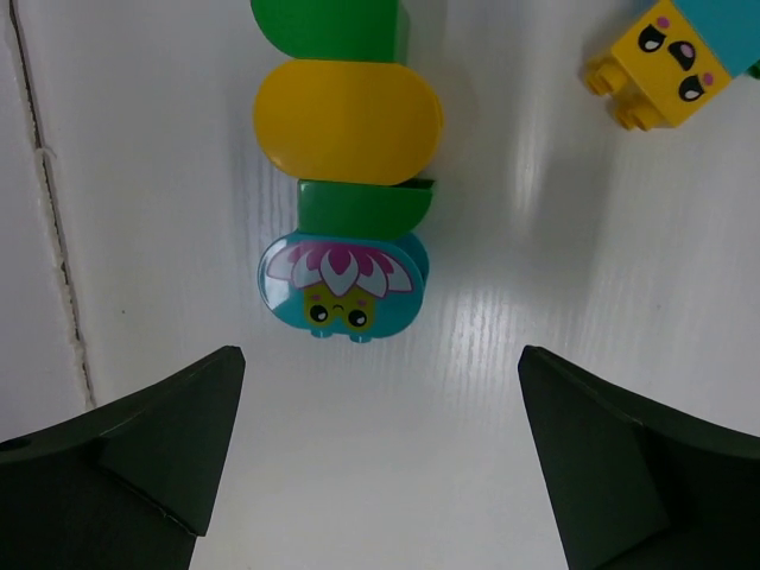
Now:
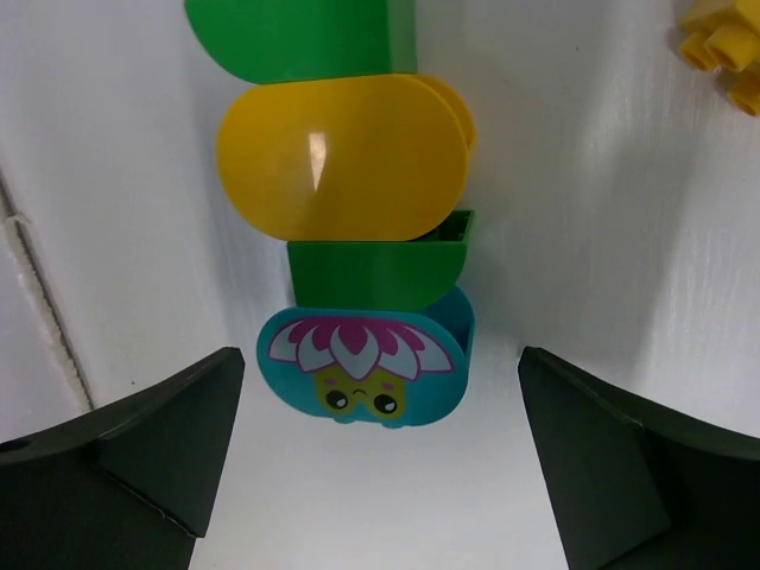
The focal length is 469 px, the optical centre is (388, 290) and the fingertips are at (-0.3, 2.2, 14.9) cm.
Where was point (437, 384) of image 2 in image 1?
[400, 302]
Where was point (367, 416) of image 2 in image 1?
[341, 328]
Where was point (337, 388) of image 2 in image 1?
[320, 303]
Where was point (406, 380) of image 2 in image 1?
[376, 298]
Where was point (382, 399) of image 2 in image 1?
[356, 314]
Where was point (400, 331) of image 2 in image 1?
[376, 256]
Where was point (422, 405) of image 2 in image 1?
[386, 319]
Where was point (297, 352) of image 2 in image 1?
[292, 270]
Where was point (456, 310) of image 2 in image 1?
[417, 254]
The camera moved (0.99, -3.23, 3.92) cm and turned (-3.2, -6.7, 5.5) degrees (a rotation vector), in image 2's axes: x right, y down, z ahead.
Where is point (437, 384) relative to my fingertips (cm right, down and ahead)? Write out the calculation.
In image 1: (400, 302)
Lens distortion: small
With the camera's turn undone = (400, 302) rotated by (3.2, 6.7, -5.5) degrees = (455, 272)
Disparity in y = 272 - 384 = -112 px
Pixels from centre = 272 - 290 = -18 px
Depth = (focal length × move down - pixels from centre × move ahead) / disparity = (469 × (-3.23) - (-18) × 3.92) / (-112) = (-1514.87 - (-70.56)) / (-112) = -1444.31 / (-112) = 12.9 cm
Right of the camera = (x - centre x) × depth / focal length = (437 - 388) × 12.9 / 469 = 1.3 cm
Down from the camera = (y - centre y) × depth / focal length = (384 - 290) × 12.9 / 469 = 2.6 cm
From the fingertips = (right, down, depth) - fingertips = (1.3, 2.6, 12.9) - (-0.3, 2.2, 14.9) = (1.6, 0.4, -2.0) cm
Would closing now pinch that exact spot? maybe
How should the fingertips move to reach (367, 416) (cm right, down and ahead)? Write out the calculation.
In image 1: (341, 328)
Lens distortion: small
With the camera's turn undone = (341, 328) rotated by (3.2, 6.7, -5.5) degrees = (399, 303)
Disparity in y = 303 - 416 = -113 px
Pixels from centre = 303 - 290 = 13 px
Depth = (focal length × move down - pixels from centre × move ahead) / disparity = (469 × (-3.23) - 13 × 3.92) / (-113) = (-1514.87 - 50.96) / (-113) = -1565.83 / (-113) = 13.9 cm
Right of the camera = (x - centre x) × depth / focal length = (367 - 388) × 13.9 / 469 = -0.6 cm
Down from the camera = (y - centre y) × depth / focal length = (416 - 290) × 13.9 / 469 = 3.7 cm
From the fingertips = (right, down, depth) - fingertips = (-0.6, 3.7, 13.9) - (-0.3, 2.2, 14.9) = (-0.3, 1.5, -1.0) cm
Would closing now pinch that exact spot? yes
